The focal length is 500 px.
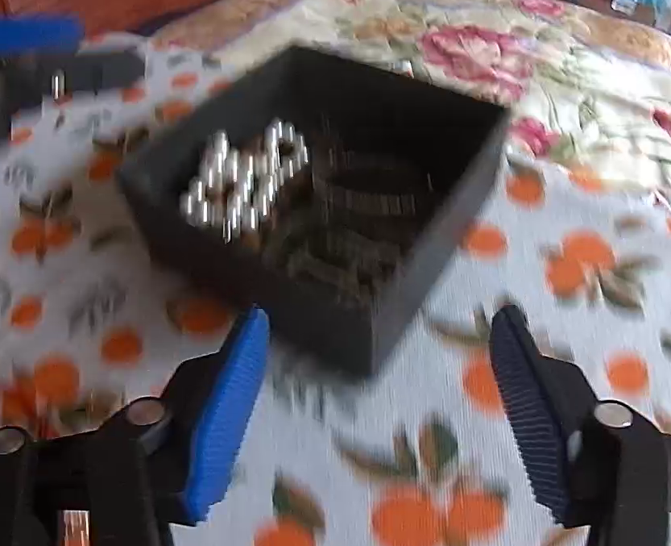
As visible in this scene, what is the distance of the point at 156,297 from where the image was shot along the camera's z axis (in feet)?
0.722

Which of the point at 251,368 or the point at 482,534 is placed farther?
the point at 482,534

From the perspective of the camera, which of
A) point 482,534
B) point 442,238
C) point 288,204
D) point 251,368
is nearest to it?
point 251,368

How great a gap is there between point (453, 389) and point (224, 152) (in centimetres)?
14.2

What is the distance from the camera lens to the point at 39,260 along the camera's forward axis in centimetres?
23.5

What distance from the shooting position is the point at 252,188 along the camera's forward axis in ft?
0.714

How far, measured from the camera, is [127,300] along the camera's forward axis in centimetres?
21.9

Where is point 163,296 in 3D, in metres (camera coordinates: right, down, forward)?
(-0.080, 0.013, 0.220)

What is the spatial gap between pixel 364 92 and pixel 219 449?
19.9 centimetres

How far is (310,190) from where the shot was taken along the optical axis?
235 millimetres

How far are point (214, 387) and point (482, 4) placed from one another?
125.8cm

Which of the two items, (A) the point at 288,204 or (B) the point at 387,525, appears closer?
(B) the point at 387,525

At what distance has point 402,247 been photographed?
0.708 ft

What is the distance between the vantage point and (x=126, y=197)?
0.198 metres

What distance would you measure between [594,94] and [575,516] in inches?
37.41

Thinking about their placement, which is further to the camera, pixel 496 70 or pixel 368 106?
pixel 496 70

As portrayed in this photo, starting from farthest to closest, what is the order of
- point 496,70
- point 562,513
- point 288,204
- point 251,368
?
point 496,70 > point 288,204 > point 251,368 > point 562,513

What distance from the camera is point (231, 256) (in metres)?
0.170

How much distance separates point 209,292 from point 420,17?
41.67 inches

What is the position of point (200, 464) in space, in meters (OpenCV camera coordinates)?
(-0.023, 0.033, 0.077)

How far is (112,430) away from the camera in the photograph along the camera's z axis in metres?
0.078

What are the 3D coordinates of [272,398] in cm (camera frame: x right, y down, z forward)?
(-2.5, 4.9, 18.9)

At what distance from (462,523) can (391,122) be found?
185 mm
